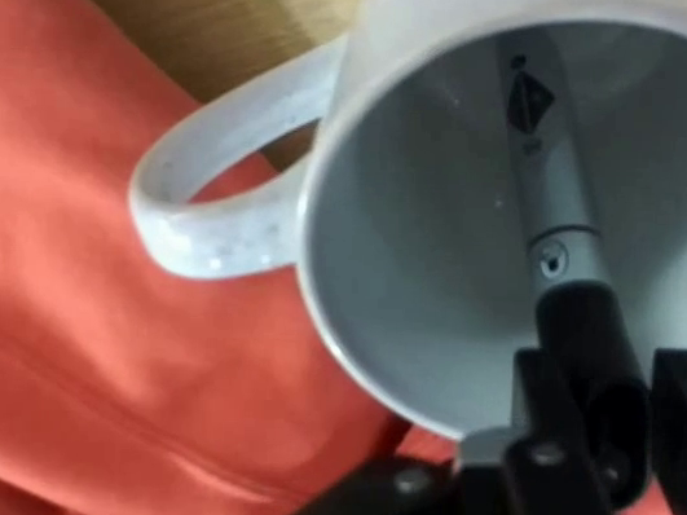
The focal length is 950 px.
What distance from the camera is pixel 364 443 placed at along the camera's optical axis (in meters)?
0.278

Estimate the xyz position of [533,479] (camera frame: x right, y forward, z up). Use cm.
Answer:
(2.4, 11.8, -2.8)

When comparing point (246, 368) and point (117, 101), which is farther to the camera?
point (246, 368)

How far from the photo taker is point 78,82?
9.25 inches

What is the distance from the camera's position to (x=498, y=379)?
18.7cm

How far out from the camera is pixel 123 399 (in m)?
0.264

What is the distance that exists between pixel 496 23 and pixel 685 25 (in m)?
0.026

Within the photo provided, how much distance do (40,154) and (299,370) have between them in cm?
8.6

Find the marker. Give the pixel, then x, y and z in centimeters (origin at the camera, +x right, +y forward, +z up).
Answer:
(554, 179), at (4.5, 19.9, 1.7)

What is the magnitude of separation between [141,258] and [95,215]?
15 millimetres

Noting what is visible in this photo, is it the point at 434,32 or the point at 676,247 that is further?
the point at 676,247

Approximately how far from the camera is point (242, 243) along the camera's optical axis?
17.6cm

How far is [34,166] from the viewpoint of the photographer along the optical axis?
0.243 meters

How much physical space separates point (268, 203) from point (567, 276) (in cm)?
5.9

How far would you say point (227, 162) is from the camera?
8.49 inches

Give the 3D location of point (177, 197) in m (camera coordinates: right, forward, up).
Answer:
(-0.033, 0.200, 0.012)

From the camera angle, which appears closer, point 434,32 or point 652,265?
point 434,32

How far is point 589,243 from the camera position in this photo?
186 millimetres
